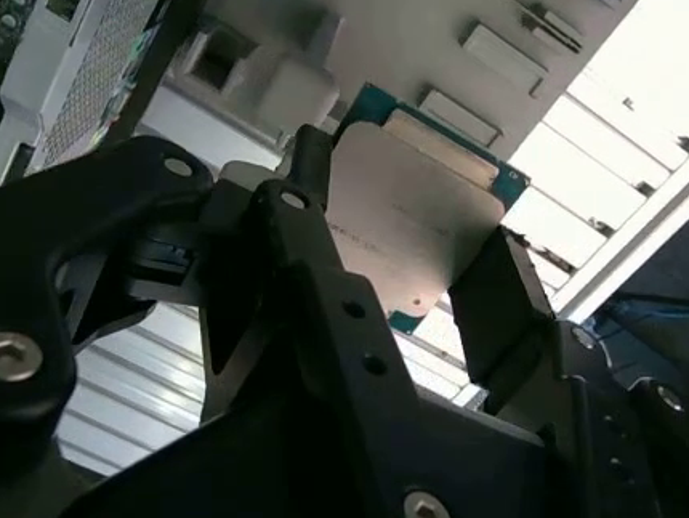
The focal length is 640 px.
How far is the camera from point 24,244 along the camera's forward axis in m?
0.076

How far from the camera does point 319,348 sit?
78mm

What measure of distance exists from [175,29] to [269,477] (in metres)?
0.360

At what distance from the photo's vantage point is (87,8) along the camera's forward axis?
22.9 centimetres

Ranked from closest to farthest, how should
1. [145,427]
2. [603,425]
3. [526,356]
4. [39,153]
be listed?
[603,425]
[526,356]
[39,153]
[145,427]

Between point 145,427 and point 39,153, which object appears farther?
point 145,427

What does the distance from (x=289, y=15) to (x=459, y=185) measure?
27.8 centimetres

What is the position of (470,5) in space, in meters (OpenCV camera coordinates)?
(0.075, -0.151, 0.371)

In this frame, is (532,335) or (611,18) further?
(611,18)

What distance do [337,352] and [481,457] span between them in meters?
0.024

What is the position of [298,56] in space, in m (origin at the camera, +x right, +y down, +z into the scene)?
(-0.019, -0.085, 0.264)

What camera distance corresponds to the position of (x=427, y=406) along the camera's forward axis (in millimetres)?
86

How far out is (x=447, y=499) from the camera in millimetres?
65

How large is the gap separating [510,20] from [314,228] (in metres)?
0.320

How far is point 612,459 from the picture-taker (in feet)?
0.278

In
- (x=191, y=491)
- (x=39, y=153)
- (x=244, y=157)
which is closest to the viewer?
(x=191, y=491)

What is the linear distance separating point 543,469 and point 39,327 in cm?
6.6

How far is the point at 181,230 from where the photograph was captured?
0.331 feet

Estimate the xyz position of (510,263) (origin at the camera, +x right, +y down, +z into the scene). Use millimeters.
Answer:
(36, 1, 138)

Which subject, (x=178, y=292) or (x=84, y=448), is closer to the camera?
(x=178, y=292)

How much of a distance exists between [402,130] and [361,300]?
0.059m

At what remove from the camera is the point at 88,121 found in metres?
0.342

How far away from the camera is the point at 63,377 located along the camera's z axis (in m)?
0.064
